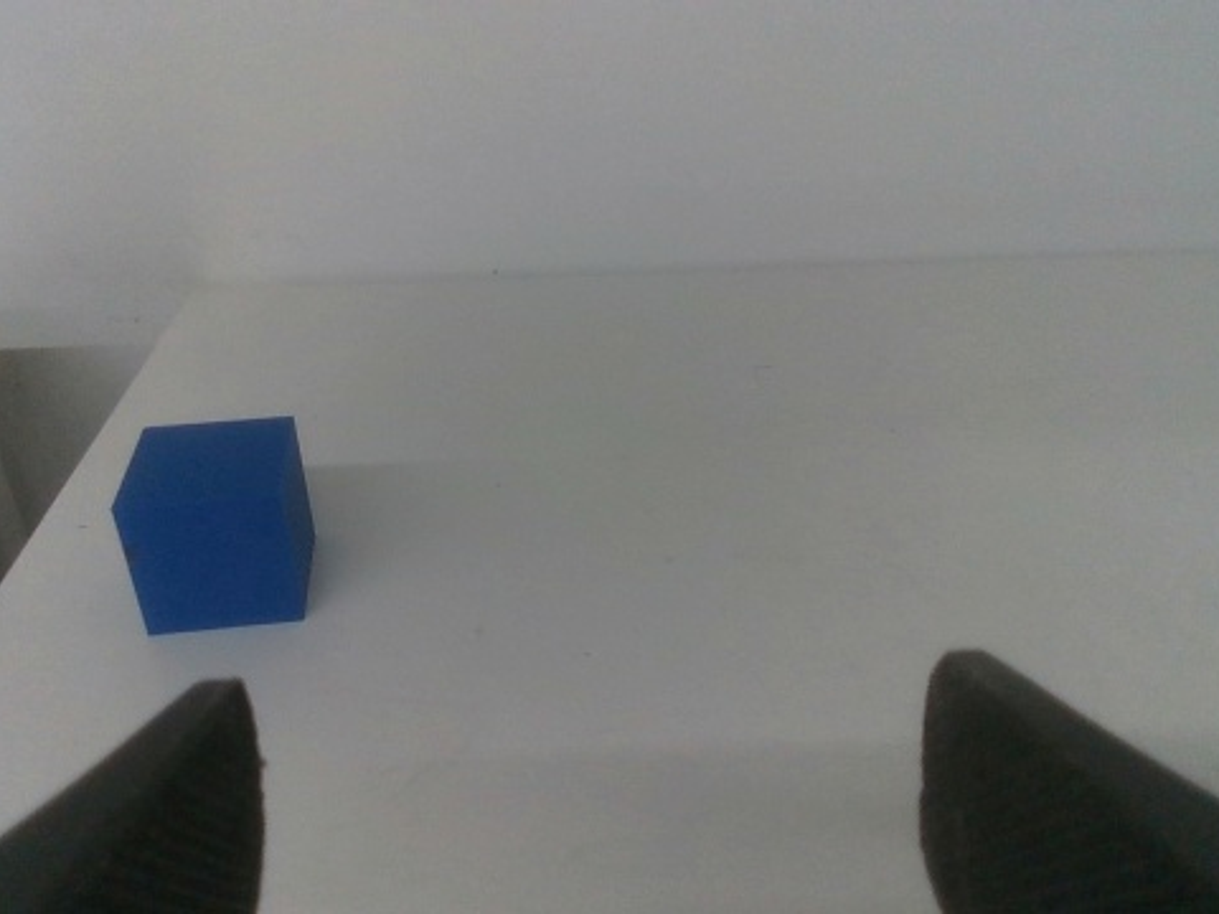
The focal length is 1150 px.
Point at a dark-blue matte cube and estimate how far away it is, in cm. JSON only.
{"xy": [214, 509], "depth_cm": 36.1}
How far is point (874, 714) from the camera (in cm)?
33.8
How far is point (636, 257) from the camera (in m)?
0.626
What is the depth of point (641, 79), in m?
0.577
